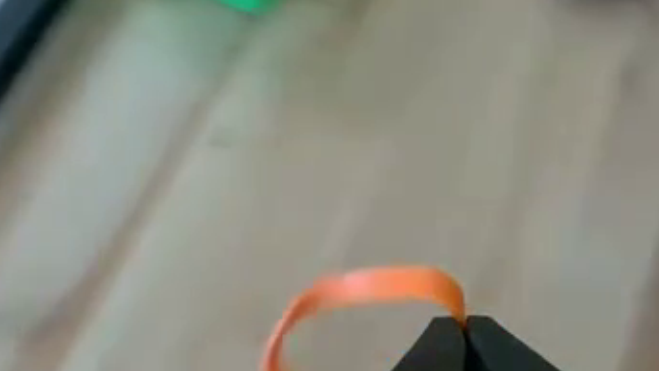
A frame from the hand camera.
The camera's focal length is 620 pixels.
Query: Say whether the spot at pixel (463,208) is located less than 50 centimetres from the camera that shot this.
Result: Yep
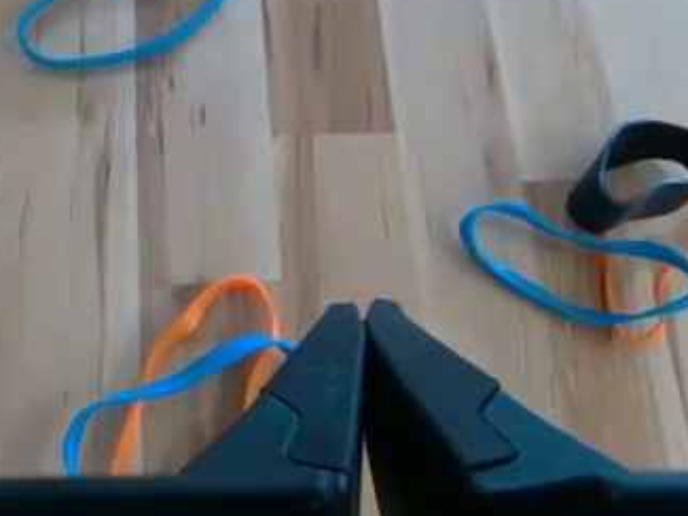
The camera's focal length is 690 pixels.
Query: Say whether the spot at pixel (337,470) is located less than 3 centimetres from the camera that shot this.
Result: Nope
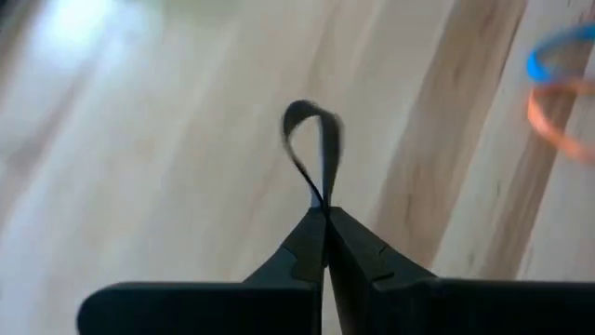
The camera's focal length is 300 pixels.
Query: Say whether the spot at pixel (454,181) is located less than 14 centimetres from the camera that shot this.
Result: Nope
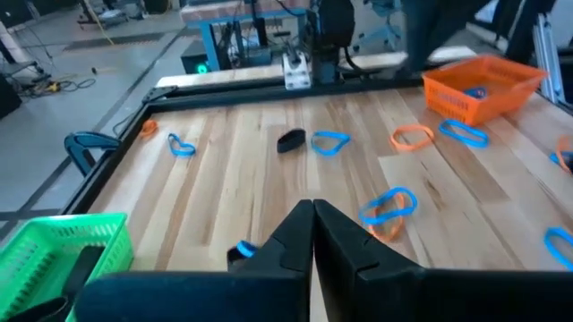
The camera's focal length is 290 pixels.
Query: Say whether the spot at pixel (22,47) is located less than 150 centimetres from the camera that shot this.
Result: Nope
